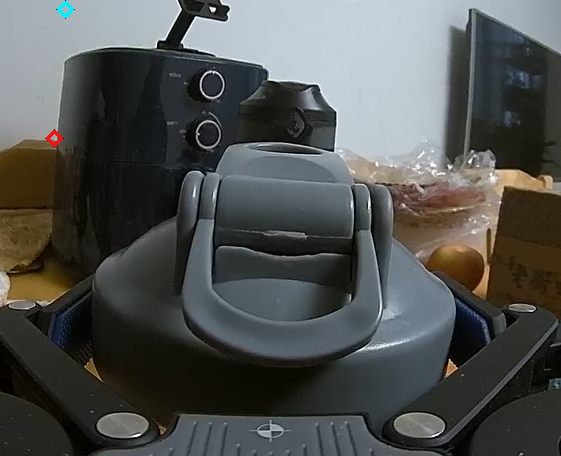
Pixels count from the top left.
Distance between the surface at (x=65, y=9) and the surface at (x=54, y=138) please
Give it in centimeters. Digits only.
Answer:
25.5
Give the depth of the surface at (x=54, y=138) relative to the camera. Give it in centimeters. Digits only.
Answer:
88.2
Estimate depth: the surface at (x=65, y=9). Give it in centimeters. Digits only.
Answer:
83.7
